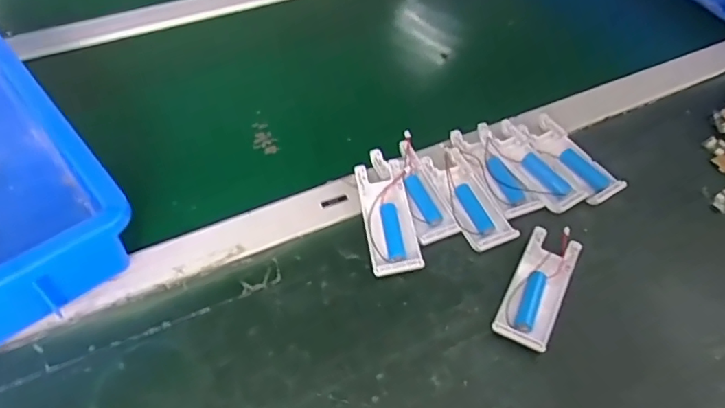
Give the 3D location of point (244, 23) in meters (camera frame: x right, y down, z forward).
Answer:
(-0.233, -0.358, 1.103)

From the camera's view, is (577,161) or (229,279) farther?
(577,161)

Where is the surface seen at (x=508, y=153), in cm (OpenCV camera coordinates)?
(14.0, -4.8, 52.1)

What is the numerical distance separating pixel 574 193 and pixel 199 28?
2.921 ft

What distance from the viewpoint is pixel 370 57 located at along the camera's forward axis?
1135 mm

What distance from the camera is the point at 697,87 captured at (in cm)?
58.0

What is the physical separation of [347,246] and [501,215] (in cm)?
13.4

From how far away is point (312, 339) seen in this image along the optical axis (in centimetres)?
39.6

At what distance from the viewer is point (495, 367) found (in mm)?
386

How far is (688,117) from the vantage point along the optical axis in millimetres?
557

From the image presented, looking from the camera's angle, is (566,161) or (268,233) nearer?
(268,233)

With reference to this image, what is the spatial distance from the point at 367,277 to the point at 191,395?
0.150 meters

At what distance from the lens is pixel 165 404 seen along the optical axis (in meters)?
0.368

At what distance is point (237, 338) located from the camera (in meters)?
0.395

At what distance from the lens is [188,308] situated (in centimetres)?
41.0

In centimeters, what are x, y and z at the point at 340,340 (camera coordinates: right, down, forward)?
(-1.6, 9.8, 39.7)

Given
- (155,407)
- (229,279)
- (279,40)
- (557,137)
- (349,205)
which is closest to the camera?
(155,407)

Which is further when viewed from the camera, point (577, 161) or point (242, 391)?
point (577, 161)

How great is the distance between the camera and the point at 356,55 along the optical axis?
1.130 metres

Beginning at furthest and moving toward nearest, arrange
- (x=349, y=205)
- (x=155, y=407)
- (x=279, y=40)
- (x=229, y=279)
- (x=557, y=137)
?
(x=279, y=40)
(x=557, y=137)
(x=349, y=205)
(x=229, y=279)
(x=155, y=407)

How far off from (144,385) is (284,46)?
880 millimetres

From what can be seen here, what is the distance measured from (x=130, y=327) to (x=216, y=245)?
8.6 centimetres

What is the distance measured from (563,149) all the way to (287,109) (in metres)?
0.788
